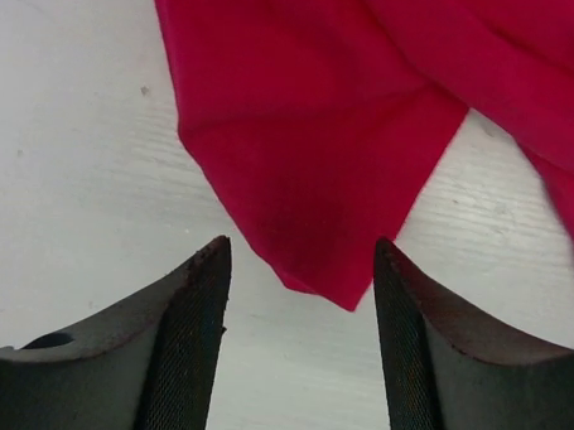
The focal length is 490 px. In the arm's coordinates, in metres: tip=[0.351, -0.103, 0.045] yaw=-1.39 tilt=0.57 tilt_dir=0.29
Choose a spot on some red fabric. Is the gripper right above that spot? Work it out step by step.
Red fabric: pixel (338, 18)
Spot straight below the gripper: (305, 234)
Offset right in the picture ≈ 0.011 m
Offset up in the picture ≈ 0.072 m
Picture right, in the arm's axes = (cos(yaw), sin(yaw)) = (cos(-1.39), sin(-1.39)) = (0.180, -0.984)
Picture up, in the arm's axes = (-sin(yaw), cos(yaw)) = (0.984, 0.180)
Move = offset right · picture right + offset up · picture up = 0.011 · (0.180, -0.984) + 0.072 · (0.984, 0.180) = (0.073, 0.002) m
New position = tip + move = (0.351, -0.103) + (0.073, 0.002) = (0.424, -0.101) m
Length of the move = √(0.073² + 0.002²) = 0.073 m
Lined up (within 0.02 m)? 0.073 ≥ 0.02, so no
